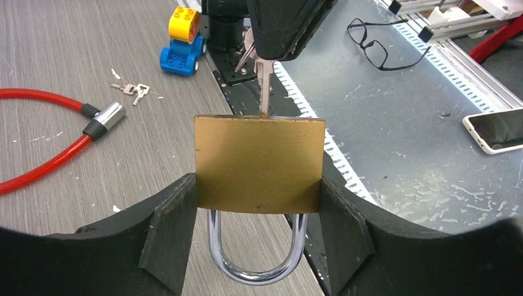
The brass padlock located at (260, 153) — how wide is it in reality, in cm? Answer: About 6.4 cm.
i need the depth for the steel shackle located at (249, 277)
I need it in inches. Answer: About 6.1 in.
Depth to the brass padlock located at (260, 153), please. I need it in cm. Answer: About 13.2 cm.
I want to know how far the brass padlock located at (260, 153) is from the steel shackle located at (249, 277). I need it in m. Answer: About 0.076 m.
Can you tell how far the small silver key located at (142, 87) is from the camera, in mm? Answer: About 424 mm.
